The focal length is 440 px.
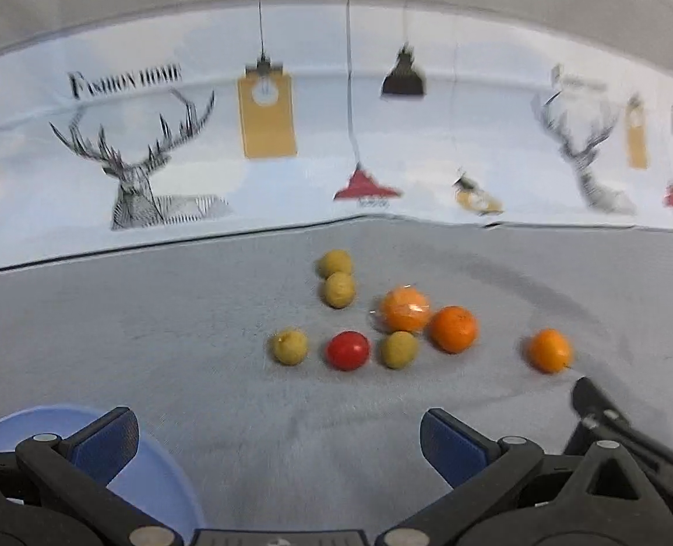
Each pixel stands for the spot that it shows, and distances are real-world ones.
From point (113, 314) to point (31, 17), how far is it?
343 millimetres

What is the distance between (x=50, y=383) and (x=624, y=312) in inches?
21.38

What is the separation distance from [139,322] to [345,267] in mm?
174

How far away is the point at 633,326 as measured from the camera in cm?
38.3

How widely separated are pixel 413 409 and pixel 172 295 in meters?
0.21

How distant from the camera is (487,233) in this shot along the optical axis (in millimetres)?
444

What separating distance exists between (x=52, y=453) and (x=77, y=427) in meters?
0.20

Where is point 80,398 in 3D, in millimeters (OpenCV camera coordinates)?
(-181, 88, 260)

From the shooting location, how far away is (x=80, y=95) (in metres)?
0.39

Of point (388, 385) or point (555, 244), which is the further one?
point (555, 244)

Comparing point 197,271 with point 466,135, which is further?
point 466,135

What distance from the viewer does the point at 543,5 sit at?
1.494ft

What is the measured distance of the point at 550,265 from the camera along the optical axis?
427mm

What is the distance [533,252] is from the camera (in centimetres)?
43.6

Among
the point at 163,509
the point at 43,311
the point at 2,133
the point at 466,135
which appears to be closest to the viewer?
the point at 163,509

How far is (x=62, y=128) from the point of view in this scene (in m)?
0.40

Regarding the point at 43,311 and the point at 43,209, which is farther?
the point at 43,209

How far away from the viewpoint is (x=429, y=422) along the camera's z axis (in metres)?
0.13

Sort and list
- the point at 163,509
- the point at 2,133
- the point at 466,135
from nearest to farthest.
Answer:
1. the point at 163,509
2. the point at 2,133
3. the point at 466,135

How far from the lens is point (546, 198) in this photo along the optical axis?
20.72 inches

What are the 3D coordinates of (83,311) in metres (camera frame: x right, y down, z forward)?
(-0.206, 0.029, 0.312)

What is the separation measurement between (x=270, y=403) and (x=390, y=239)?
19.8 cm

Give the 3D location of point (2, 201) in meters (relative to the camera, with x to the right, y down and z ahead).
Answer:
(-0.380, -0.093, 0.388)
